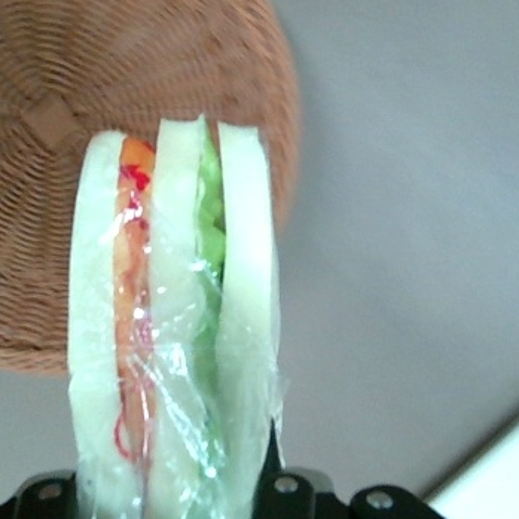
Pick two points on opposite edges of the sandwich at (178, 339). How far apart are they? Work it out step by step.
Actual size ≈ 4.9 cm
Edge pixels: (69, 339), (278, 339)
Size in pixels = 278 − 69 = 209 px
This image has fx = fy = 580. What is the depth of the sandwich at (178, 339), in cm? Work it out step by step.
Distance = focal length × actual size ÷ size in pixels = 580 × 4.9 ÷ 209 = 13.6 cm
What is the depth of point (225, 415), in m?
0.126
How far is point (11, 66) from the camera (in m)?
0.344
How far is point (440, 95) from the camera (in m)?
0.358
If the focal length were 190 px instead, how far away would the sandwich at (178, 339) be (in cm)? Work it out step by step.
Distance = focal length × actual size ÷ size in pixels = 190 × 4.9 ÷ 209 = 4.5 cm
